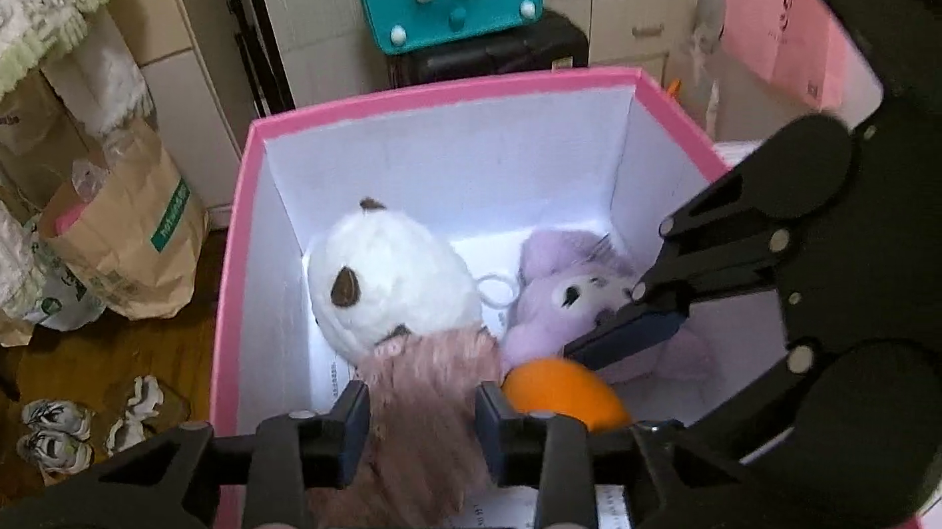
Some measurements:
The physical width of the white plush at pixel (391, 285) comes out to 7.2 centimeters.
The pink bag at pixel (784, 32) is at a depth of 69.6 centimeters.
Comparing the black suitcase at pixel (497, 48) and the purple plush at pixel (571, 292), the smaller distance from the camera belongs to the purple plush.
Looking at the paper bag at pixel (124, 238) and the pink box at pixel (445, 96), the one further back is the paper bag.
